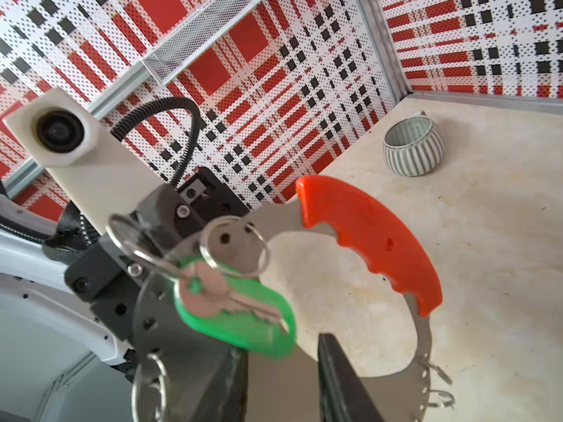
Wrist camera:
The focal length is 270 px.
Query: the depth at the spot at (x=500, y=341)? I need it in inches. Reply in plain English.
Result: 11.7 inches, roughly.
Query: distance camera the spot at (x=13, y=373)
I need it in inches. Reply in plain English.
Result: Depth: 29.4 inches.
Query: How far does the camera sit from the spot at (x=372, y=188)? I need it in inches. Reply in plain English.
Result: 22.5 inches.
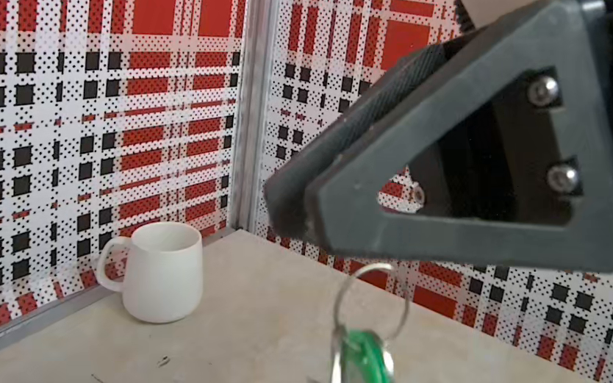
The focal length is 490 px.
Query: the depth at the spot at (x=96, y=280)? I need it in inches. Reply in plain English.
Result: 28.6 inches, roughly.
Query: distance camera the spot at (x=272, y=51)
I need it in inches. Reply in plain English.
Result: Depth: 33.2 inches.
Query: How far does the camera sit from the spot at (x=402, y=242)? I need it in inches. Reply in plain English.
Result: 4.8 inches.
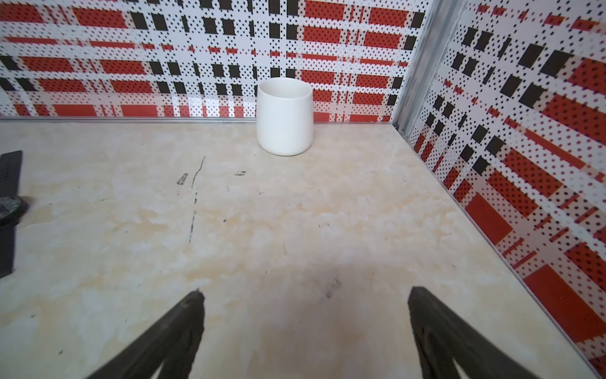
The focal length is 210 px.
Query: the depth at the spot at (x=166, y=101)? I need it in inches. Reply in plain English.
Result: 17.3 inches, roughly.
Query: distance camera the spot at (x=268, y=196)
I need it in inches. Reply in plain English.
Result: Depth: 11.3 inches.
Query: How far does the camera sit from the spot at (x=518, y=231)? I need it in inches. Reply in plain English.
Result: 11.2 inches.
